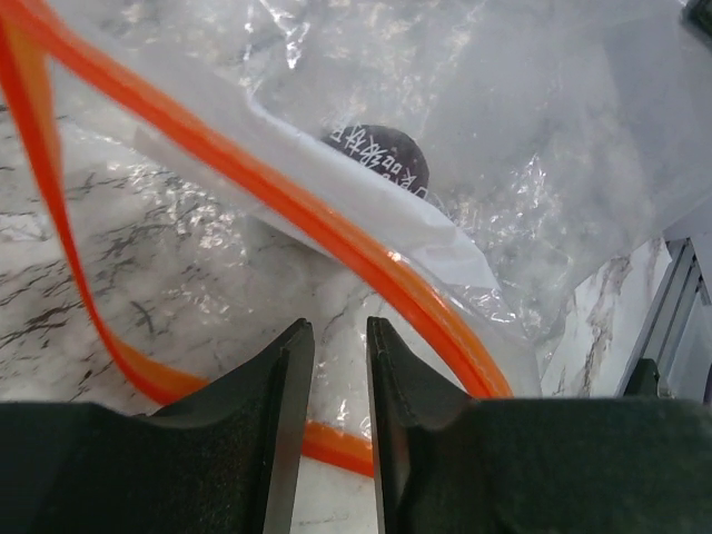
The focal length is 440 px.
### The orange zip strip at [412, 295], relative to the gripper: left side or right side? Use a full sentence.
To line up with the orange zip strip at [412, 295], the gripper must shift right.

